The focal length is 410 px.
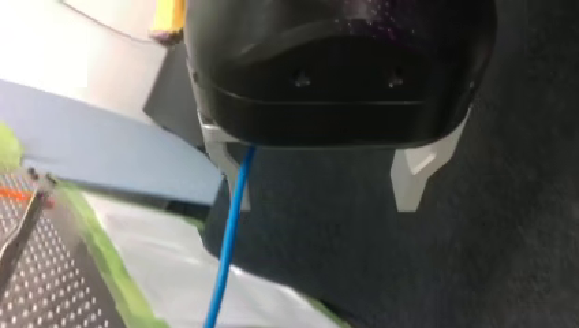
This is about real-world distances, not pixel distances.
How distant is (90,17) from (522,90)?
124.2 cm

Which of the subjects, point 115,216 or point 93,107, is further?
point 93,107

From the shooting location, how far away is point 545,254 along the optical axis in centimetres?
50.8

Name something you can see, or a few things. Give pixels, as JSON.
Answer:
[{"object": "blue cable", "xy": [228, 253]}]

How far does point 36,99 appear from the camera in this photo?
112.8 centimetres

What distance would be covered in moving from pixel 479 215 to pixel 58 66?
125.0 centimetres

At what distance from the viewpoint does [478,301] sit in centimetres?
55.4

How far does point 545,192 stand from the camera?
0.523m

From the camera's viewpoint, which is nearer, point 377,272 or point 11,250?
point 11,250

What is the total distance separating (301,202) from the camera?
0.832 meters

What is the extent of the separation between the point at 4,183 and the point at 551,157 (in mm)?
764

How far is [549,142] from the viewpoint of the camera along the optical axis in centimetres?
53.2

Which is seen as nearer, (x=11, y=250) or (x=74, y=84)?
(x=11, y=250)

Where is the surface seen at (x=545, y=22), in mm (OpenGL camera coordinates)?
(340, 209, -562)

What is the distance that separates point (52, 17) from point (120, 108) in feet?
1.113

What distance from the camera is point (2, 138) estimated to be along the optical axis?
71.5cm

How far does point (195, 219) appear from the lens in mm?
996

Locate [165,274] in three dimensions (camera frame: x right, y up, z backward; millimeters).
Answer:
(-185, -140, -599)
